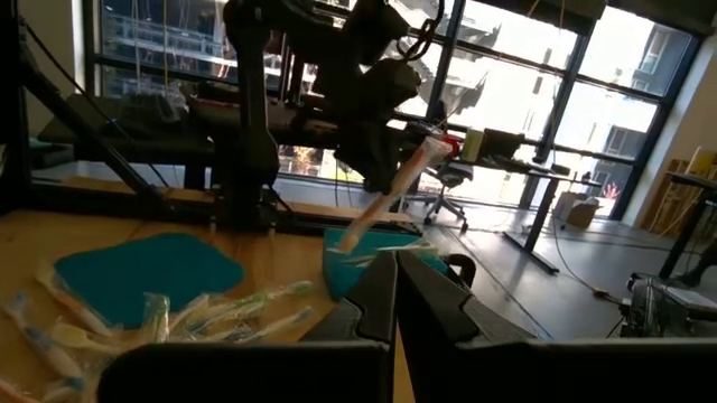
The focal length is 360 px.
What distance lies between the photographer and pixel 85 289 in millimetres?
441

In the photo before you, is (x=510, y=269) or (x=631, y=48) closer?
(x=510, y=269)

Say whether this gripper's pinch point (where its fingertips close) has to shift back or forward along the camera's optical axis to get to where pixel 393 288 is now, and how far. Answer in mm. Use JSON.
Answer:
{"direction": "back", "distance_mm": 30}

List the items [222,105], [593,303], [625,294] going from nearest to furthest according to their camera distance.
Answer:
1. [222,105]
2. [593,303]
3. [625,294]

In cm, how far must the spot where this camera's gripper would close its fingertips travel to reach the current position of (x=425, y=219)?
339.7

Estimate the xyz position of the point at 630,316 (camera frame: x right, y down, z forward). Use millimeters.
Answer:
(1195, 523, 1626)

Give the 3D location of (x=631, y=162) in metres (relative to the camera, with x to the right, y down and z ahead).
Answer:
(3.307, -0.471, 4.482)

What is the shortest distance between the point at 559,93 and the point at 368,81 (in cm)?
423.4

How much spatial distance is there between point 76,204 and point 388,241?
54.1 cm

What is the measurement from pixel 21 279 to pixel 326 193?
3046 millimetres

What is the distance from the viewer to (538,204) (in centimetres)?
419.2

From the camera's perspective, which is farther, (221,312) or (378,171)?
(221,312)

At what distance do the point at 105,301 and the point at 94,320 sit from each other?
0.048 m

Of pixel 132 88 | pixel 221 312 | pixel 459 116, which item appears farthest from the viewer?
pixel 459 116

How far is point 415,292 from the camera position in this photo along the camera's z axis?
78 mm

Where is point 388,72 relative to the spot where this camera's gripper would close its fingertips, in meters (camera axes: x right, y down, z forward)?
(0.014, -0.157, 0.283)

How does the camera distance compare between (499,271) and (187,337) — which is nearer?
(187,337)

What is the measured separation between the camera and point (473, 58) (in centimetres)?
361.5

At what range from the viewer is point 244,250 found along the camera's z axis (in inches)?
24.38

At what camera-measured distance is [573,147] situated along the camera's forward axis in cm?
423.4

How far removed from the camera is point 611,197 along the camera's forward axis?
15.153ft

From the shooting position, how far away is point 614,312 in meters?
2.458

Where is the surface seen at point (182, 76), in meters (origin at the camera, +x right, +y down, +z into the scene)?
(-1.654, -1.117, 3.246)

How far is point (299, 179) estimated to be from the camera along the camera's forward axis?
372.1cm

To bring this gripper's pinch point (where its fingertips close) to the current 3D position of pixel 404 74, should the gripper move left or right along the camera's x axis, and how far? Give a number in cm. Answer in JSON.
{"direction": "right", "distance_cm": 3.2}

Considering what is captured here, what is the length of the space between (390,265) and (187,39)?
3.736 meters

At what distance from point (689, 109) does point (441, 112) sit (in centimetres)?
301.3
